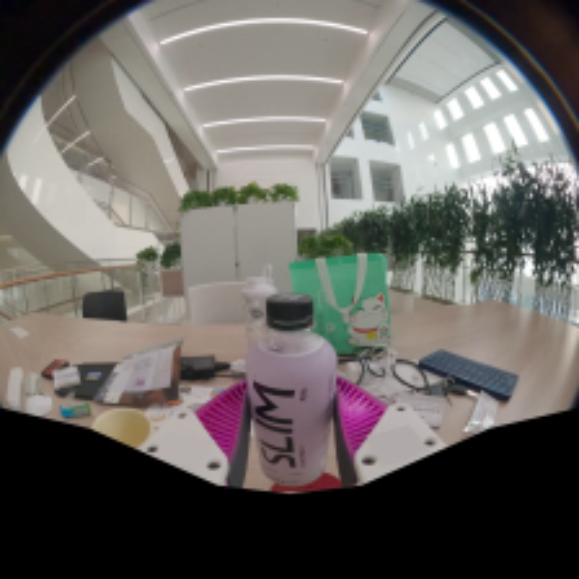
the cluttered table at pixel (479,345) camera distance	1.6 ft
greater camera distance (point (396,303), point (228,102))	point (228,102)
farther of point (430,401) and point (420,202)	point (420,202)
